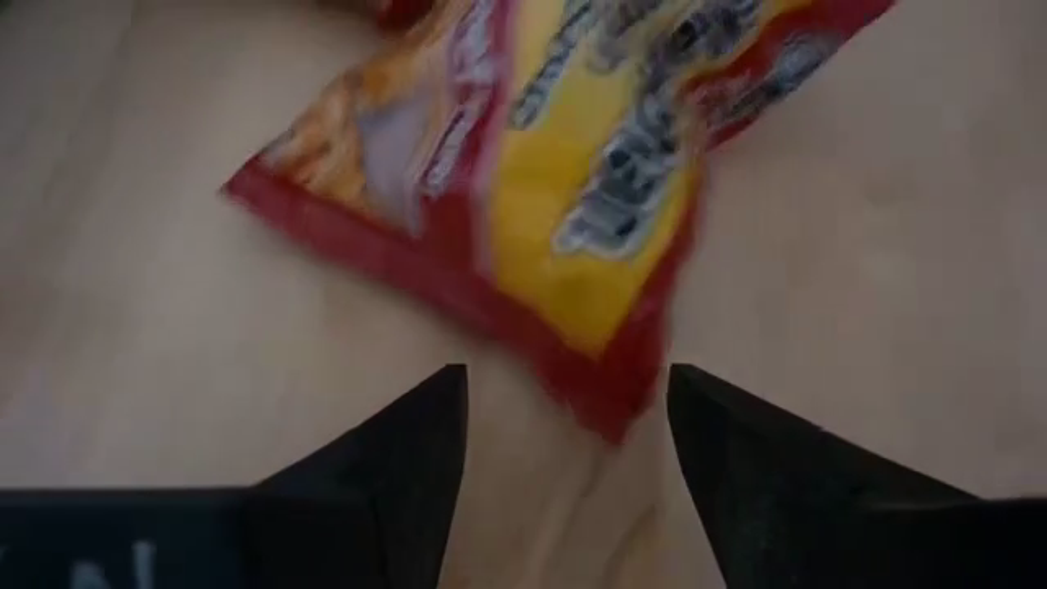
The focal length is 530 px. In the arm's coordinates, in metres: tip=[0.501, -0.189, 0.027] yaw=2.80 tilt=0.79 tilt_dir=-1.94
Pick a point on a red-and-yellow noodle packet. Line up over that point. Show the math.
Red-and-yellow noodle packet: at (481, 170)
Going straight down, the gripper lands at: (567, 418)
Error right in the picture ≈ -0.020 m
Error up in the picture ≈ 0.039 m
Picture right, in the arm's axes = (cos(yaw), sin(yaw)) = (cos(2.80), sin(2.80)) = (-0.942, 0.335)
Picture up, in the arm's axes = (-sin(yaw), cos(yaw)) = (-0.335, -0.942)
Move = error right * picture right + error up * picture up = -0.020 * (-0.942, 0.335) + 0.039 * (-0.335, -0.942) = (0.006, -0.043) m
New position = tip + move = (0.501, -0.189) + (0.006, -0.043) = (0.507, -0.232) m
Distance to move = sqrt(0.006^2 + (-0.043)^2) = 0.043 m
Lined up before the move (within 0.02 m)? 0.043 >= 0.02, so no
